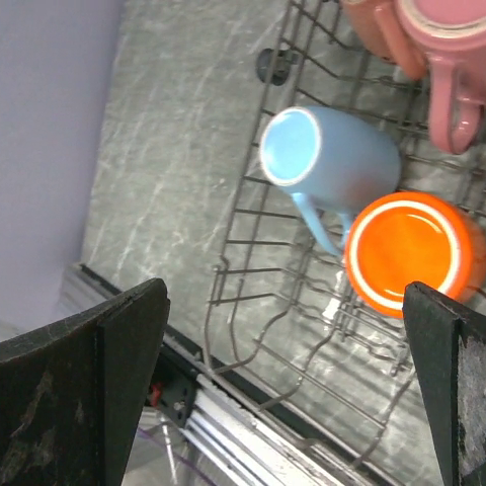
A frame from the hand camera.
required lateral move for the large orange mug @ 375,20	right
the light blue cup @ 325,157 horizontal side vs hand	right
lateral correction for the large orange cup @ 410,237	right
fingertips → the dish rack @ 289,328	11.3 inches
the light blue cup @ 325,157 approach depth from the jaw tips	5.4 inches
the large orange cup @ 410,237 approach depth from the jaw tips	3.2 inches
